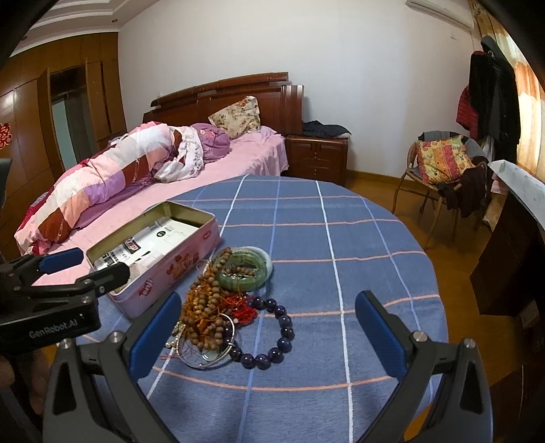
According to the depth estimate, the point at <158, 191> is 0.925 m from the camera.
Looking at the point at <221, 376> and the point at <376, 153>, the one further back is the point at <376, 153>.
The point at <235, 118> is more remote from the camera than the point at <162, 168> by 0.615 m.
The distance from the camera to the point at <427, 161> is 1.014 m.
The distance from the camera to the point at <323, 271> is 0.273 m.
